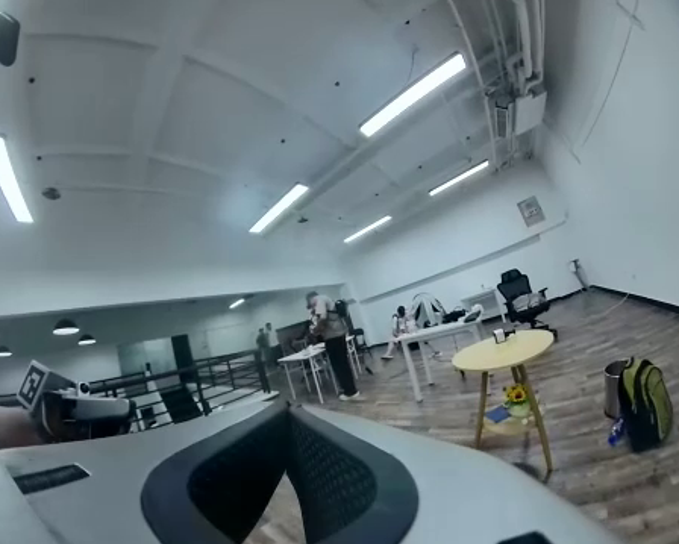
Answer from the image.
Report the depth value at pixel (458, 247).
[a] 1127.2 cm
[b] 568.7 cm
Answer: [b] 568.7 cm
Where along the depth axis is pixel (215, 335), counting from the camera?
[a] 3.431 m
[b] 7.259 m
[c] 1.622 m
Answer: [b] 7.259 m
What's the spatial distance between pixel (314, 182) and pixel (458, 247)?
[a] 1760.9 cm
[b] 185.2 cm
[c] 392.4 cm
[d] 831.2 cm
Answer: [c] 392.4 cm
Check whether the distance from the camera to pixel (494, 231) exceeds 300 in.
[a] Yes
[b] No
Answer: [b] No
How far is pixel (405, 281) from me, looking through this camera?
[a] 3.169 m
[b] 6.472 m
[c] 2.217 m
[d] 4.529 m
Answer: [b] 6.472 m
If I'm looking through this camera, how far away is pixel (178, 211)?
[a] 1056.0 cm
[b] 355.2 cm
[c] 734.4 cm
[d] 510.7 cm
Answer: [b] 355.2 cm
